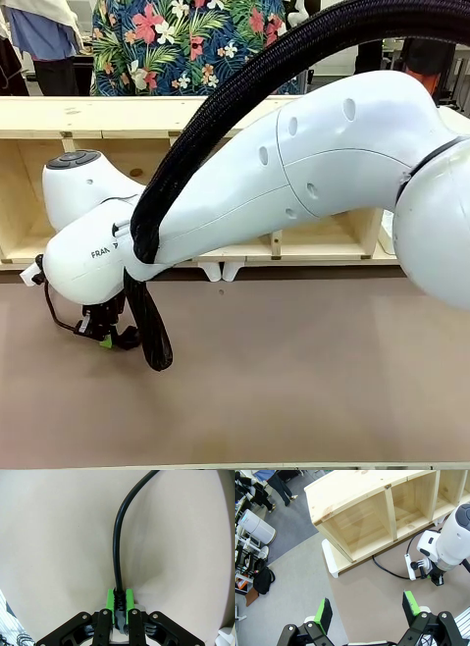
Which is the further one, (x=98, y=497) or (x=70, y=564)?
(x=70, y=564)

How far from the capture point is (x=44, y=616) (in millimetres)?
184

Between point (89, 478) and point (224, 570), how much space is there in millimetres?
225

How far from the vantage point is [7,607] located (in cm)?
34.2

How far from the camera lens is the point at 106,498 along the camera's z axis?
0.134 m

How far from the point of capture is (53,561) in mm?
156

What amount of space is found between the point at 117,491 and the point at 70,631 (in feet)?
0.460

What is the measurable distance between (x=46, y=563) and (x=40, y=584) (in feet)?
0.115

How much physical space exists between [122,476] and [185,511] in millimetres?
84

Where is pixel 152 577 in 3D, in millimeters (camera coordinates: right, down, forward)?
(43, 20, 161)

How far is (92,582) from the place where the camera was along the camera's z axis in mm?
164

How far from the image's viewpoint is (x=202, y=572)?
0.159 m

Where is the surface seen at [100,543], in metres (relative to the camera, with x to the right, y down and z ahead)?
(-0.020, -0.020, 0.149)

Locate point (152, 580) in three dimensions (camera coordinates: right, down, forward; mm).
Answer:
(44, 25, 162)

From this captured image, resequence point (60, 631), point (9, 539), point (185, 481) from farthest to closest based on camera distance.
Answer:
point (9, 539) > point (185, 481) > point (60, 631)

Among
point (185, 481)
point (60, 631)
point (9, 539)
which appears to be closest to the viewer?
point (60, 631)

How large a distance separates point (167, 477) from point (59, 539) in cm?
14.8

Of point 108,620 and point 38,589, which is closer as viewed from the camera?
point 108,620

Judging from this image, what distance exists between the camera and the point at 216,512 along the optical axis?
13.3 cm

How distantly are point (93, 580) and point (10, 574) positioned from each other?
143 mm

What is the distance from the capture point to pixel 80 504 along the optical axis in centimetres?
13.6

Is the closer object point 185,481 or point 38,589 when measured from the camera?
point 185,481

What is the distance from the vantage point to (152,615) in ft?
0.326
